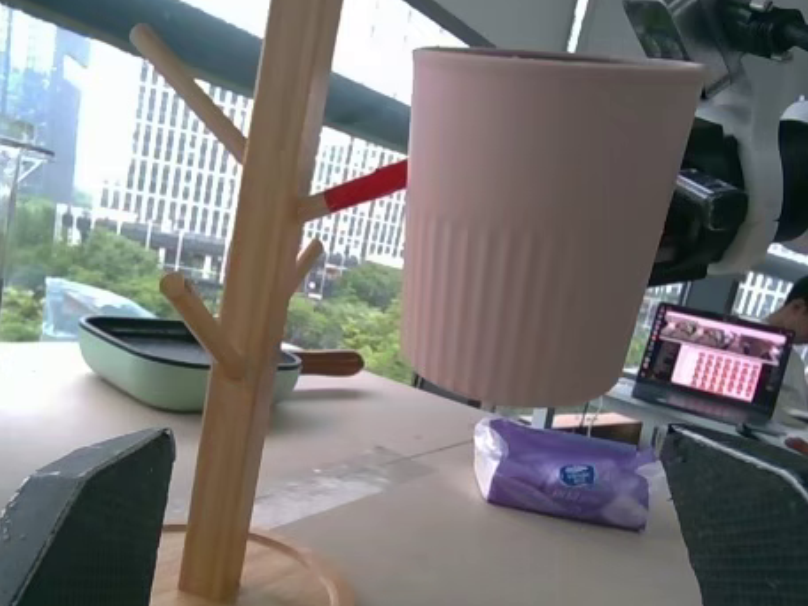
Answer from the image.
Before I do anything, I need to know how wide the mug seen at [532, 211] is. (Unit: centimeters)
Approx. 8.3 centimeters

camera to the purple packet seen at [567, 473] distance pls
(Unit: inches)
Approx. 21.2 inches

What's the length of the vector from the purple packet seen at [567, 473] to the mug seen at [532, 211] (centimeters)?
Approx. 36.3 centimeters

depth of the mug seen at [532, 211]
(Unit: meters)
Approx. 0.210 meters

